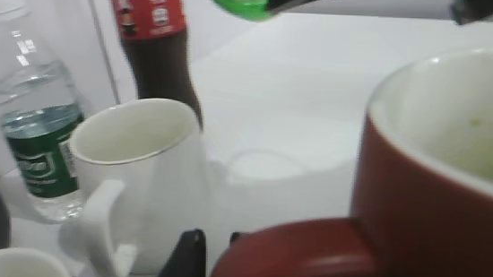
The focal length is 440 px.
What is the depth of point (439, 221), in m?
0.063
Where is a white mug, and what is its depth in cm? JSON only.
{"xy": [137, 228], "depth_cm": 26.6}
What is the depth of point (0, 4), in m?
0.288
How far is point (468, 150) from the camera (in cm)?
10.4
